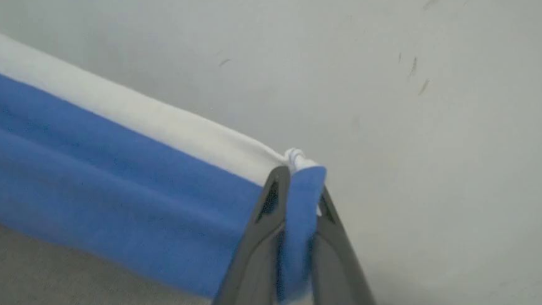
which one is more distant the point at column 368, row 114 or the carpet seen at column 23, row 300 point at column 368, row 114
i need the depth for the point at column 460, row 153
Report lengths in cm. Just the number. 27.5
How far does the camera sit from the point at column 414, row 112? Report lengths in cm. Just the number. 26.6
